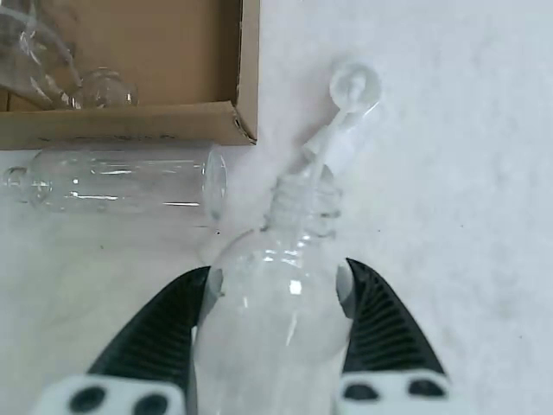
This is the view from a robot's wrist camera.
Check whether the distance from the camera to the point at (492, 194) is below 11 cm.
No
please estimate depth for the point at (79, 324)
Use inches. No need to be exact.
From the lens, the point at (79, 324) is about 8 in away.
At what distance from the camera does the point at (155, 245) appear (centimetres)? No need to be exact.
The distance from the camera to the point at (155, 245) is 21 cm.
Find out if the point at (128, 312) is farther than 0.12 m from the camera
Yes
